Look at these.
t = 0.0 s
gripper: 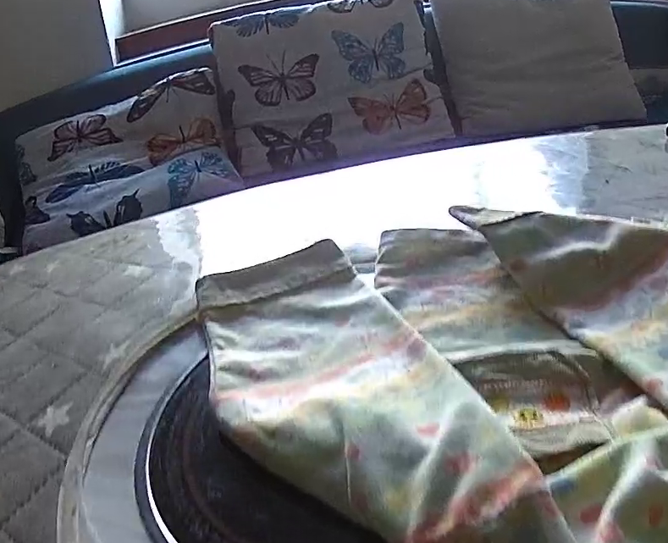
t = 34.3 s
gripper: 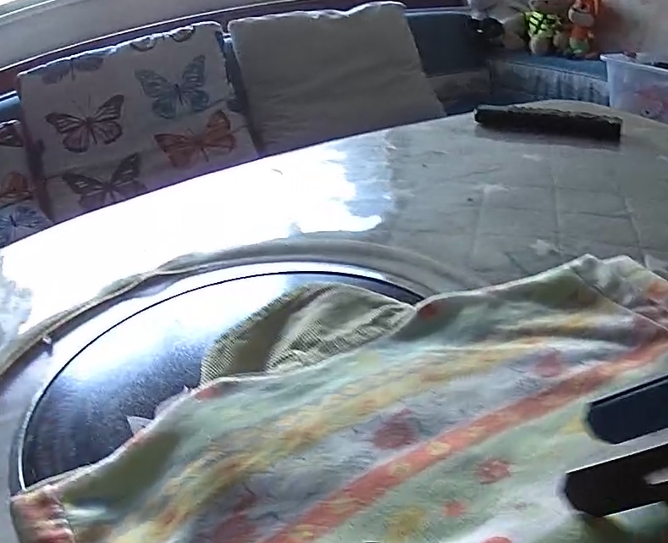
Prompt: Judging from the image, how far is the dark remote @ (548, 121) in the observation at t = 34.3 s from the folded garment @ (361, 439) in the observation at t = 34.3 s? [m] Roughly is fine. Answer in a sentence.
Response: The direct distance between the dark remote @ (548, 121) in the observation at t = 34.3 s and the folded garment @ (361, 439) in the observation at t = 34.3 s works out to 0.5 meters.

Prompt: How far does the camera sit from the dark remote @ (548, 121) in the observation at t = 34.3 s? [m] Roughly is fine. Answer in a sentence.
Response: The z-distance from the camera to the dark remote @ (548, 121) in the observation at t = 34.3 s is 0.7 meters.

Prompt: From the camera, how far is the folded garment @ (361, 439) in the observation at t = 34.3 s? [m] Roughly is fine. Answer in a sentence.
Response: From where the picture was taken, the folded garment @ (361, 439) in the observation at t = 34.3 s is about 0.2 meters away.

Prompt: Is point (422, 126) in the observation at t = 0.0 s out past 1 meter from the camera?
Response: Yes.

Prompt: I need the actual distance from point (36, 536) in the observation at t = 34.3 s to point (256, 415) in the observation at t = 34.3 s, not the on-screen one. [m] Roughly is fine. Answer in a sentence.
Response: In the real scene, point (36, 536) in the observation at t = 34.3 s and point (256, 415) in the observation at t = 34.3 s are separated by 0.1 meters, point to point.

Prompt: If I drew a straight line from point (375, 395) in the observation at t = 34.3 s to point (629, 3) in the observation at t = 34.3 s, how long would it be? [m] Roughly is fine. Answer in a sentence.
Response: The vector from point (375, 395) in the observation at t = 34.3 s to point (629, 3) in the observation at t = 34.3 s has a length of 2.0 meters.

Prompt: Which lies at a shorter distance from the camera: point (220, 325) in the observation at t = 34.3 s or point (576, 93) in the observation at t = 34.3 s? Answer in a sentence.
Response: Weighing point (220, 325) in the observation at t = 34.3 s against point (576, 93) in the observation at t = 34.3 s for camera distance, the nearer is point (220, 325) in the observation at t = 34.3 s.

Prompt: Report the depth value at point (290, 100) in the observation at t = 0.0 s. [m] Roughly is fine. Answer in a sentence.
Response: Relative to the camera, point (290, 100) in the observation at t = 0.0 s sits at a depth of 1.7 meters.

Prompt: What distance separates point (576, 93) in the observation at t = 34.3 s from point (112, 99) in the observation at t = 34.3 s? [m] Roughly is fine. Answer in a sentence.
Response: The vector from point (576, 93) in the observation at t = 34.3 s to point (112, 99) in the observation at t = 34.3 s has a length of 1.4 meters.

